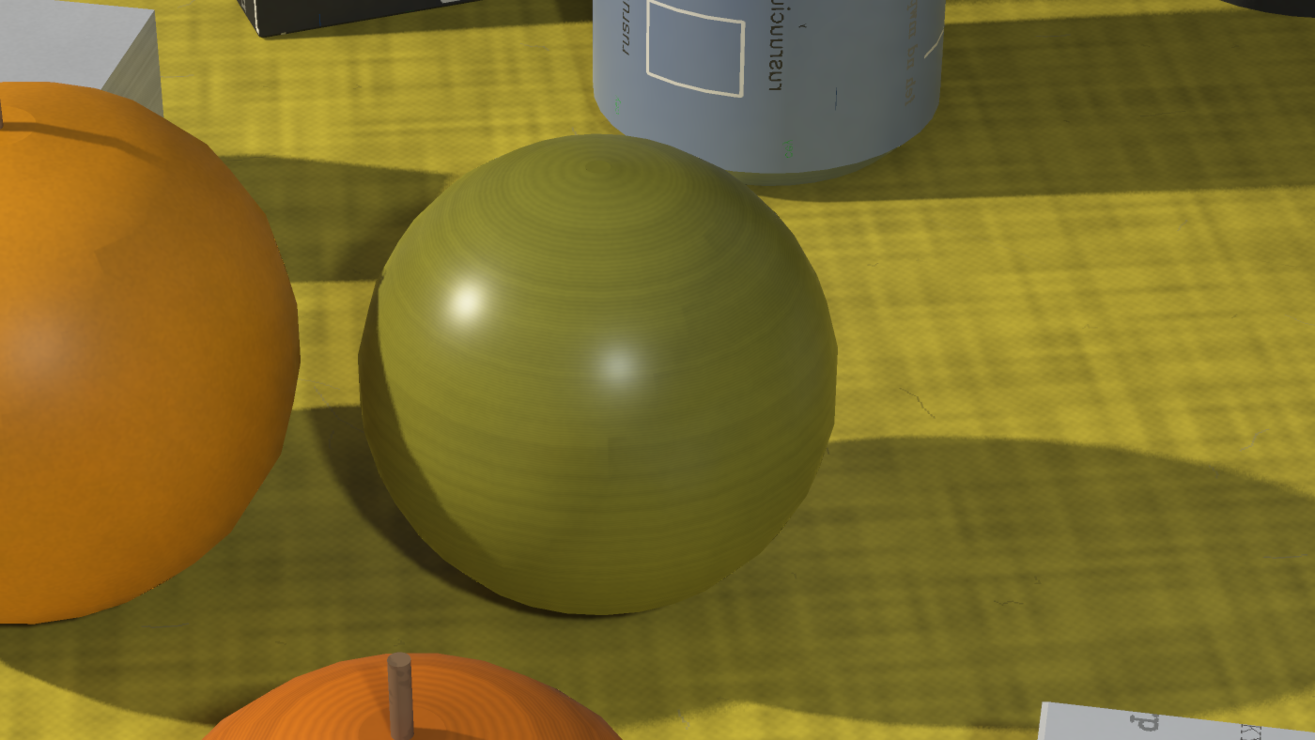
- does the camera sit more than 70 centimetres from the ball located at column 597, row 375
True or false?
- false
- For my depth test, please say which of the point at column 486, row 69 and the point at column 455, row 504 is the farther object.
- the point at column 486, row 69
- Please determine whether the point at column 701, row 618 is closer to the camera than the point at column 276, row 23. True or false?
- true
